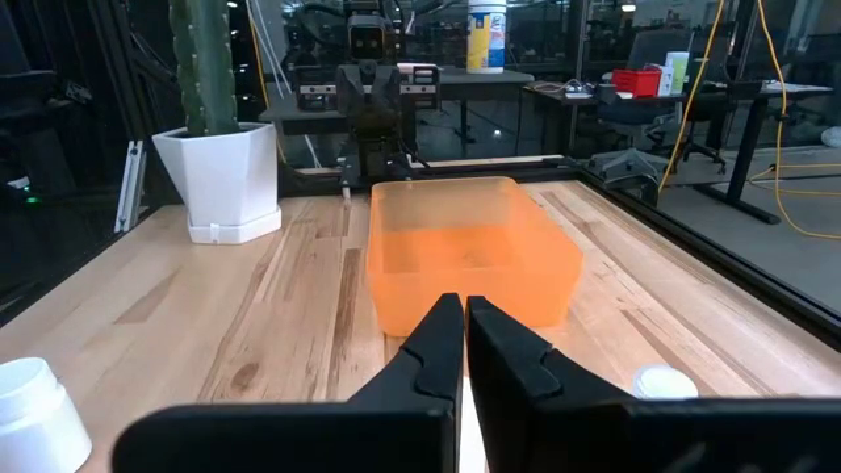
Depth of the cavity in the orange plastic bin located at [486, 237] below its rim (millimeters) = 66
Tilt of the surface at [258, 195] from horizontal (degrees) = 83
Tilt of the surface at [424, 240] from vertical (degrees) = 90
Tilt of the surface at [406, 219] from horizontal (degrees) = 87
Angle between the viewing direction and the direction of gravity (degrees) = 65
